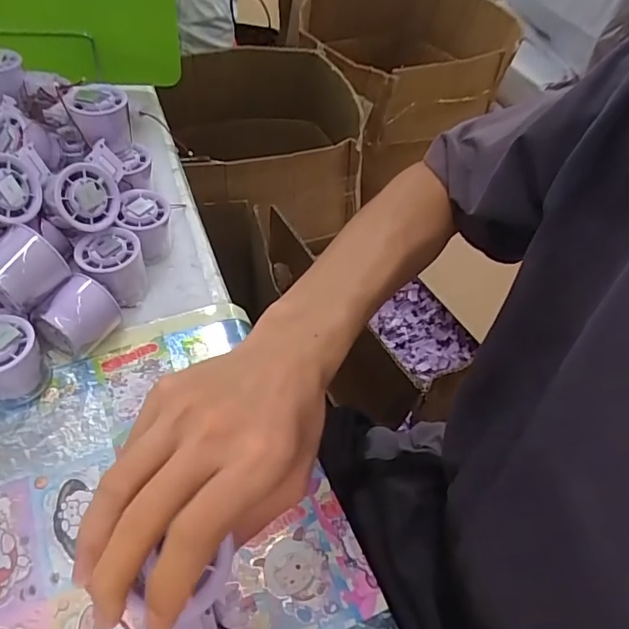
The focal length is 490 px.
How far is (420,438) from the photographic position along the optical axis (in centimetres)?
56.7

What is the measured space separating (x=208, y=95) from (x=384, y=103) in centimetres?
37.1

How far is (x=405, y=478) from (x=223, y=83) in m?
0.890

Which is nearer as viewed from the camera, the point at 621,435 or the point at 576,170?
the point at 621,435

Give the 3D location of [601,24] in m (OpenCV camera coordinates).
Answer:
(0.842, -0.863, 1.618)

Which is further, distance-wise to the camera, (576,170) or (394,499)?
(394,499)

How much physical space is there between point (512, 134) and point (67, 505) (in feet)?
1.337

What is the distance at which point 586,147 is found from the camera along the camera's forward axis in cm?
28.6

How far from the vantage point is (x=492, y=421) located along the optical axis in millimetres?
373

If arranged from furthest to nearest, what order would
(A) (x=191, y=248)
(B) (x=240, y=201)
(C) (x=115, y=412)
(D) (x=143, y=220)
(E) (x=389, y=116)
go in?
(E) (x=389, y=116) → (B) (x=240, y=201) → (A) (x=191, y=248) → (D) (x=143, y=220) → (C) (x=115, y=412)

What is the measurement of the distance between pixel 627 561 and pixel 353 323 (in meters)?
0.181

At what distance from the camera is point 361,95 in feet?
3.301

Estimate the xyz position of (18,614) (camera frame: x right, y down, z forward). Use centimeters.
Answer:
(-19.7, 20.0, 29.9)

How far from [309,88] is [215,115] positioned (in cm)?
21.4

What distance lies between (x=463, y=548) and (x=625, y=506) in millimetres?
159

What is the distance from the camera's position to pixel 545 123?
0.981 feet

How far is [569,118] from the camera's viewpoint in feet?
0.948

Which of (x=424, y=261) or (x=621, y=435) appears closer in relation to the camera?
(x=621, y=435)

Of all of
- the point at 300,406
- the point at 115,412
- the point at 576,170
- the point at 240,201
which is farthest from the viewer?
the point at 240,201

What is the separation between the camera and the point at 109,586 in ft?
0.595

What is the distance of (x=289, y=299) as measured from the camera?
0.288 meters

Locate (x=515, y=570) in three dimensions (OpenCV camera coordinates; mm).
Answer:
(129, 168, 333)

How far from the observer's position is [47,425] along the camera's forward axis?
38.0cm
